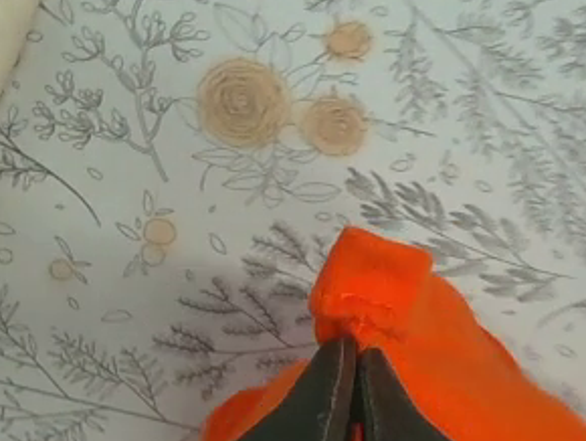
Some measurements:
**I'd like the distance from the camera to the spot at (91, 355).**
Estimated at 32.8 centimeters.

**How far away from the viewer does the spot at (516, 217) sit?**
The spot at (516, 217) sits about 35.8 centimeters away.

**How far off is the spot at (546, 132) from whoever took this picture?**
About 36.4 centimeters from the camera.

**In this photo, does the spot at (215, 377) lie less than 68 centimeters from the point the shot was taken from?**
Yes

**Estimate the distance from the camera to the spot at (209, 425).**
The depth is 32.8 centimeters.

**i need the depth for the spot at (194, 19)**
Roughly 35.0 centimeters from the viewpoint.

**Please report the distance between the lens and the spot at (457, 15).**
Approximately 36.5 centimeters.

